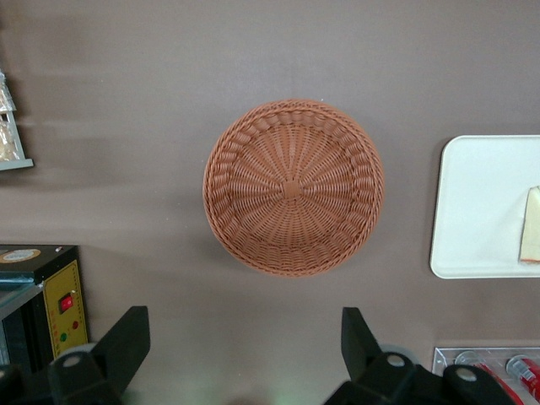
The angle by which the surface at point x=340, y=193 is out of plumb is 84°.
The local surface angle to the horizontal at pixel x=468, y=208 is 0°.
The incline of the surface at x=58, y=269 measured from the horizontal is 89°.
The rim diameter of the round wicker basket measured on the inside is 275 mm.
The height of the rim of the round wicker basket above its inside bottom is 48 mm.
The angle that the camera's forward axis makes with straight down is 13°.
